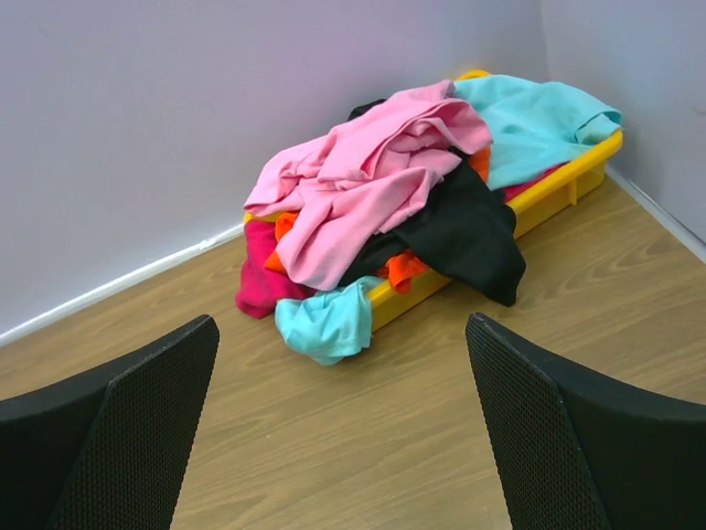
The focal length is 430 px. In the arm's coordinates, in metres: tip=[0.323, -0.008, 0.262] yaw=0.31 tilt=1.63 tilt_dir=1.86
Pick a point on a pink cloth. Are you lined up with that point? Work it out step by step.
Pink cloth: at (359, 179)
Going straight down, the gripper lands at: (474, 509)
Offset right in the picture: about -0.030 m
Offset up in the picture: about 0.234 m
Picture right, in the arm's axes = (cos(yaw), sin(yaw)) = (cos(0.31), sin(0.31)) = (0.952, 0.305)
Picture up, in the arm's axes = (-sin(yaw), cos(yaw)) = (-0.305, 0.952)
Move = offset right * picture right + offset up * picture up = -0.030 * (0.952, 0.305) + 0.234 * (-0.305, 0.952) = (-0.100, 0.214) m
New position = tip + move = (0.323, -0.008) + (-0.100, 0.214) = (0.223, 0.206) m
Length of the move = sqrt((-0.100)^2 + 0.214^2) = 0.236 m
Lined up (within 0.02 m)? 0.236 >= 0.02, so no
